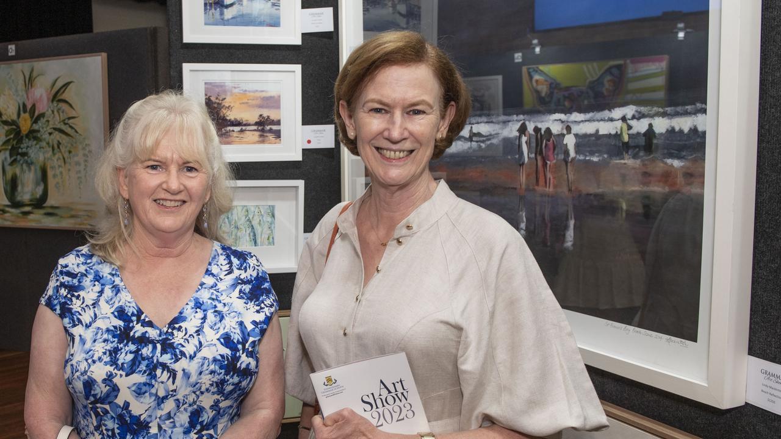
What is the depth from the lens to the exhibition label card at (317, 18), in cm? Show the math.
Edges: (300, 19), (333, 19)
Actual size parallel to the image plane ≈ 14.6 cm
Apparent size = 333 − 300 = 33 px
Focal length ≈ 640 px
Depth = focal length × actual size / apparent size = 640 × 14.6 / 33 = 283.2 cm
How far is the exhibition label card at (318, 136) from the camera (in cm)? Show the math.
Edges: (302, 136), (335, 136)
Actual size parallel to the image plane ≈ 15.0 cm
Apparent size = 335 − 302 = 33 px
Depth = focal length × actual size / apparent size = 640 × 15.0 / 33 = 290.9 cm
